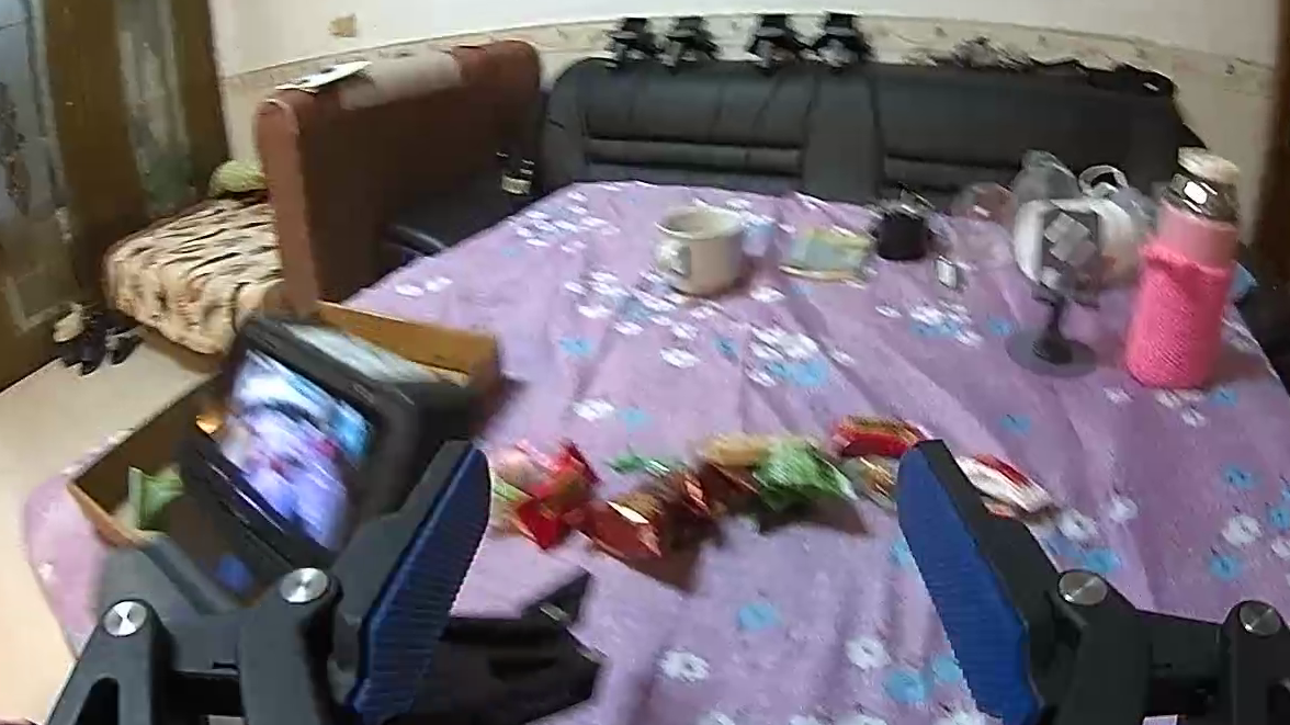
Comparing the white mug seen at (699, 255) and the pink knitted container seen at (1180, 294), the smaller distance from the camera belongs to the pink knitted container.
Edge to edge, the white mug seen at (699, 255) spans 8.2 cm.
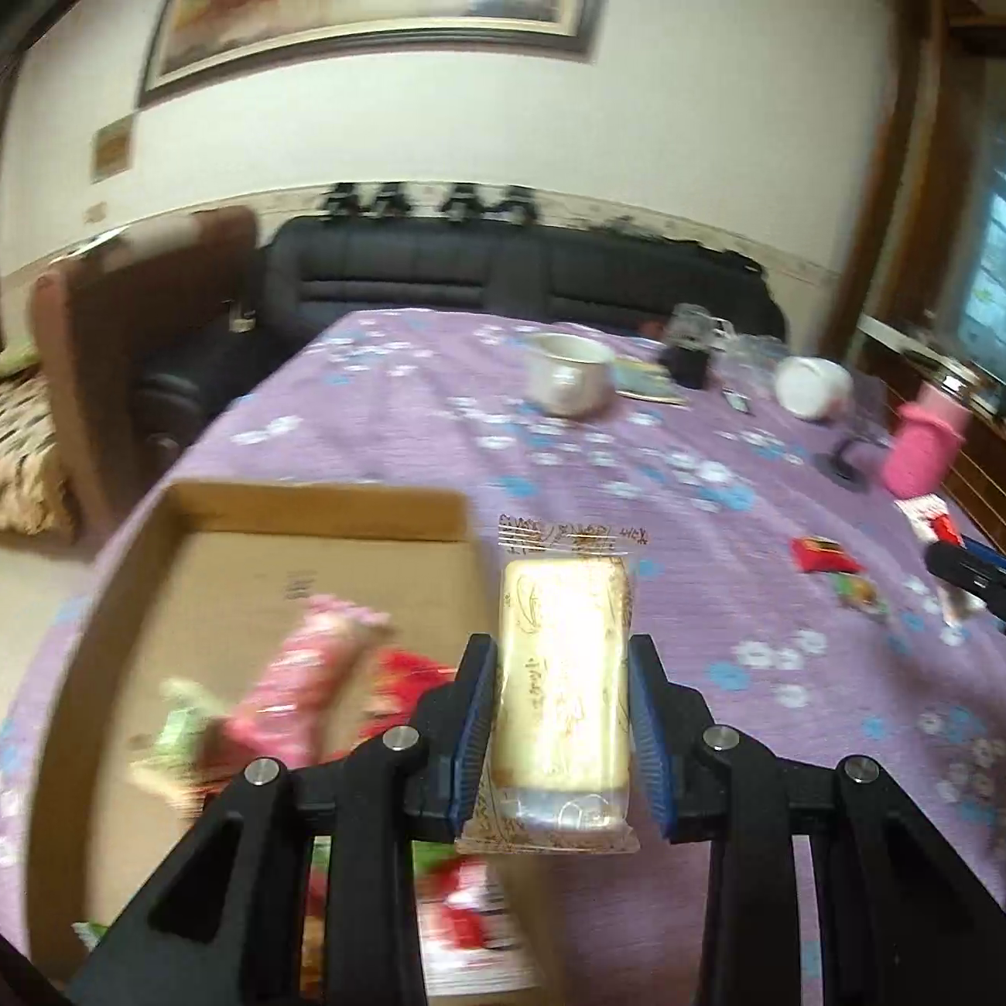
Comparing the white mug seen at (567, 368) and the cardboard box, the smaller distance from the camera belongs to the cardboard box.
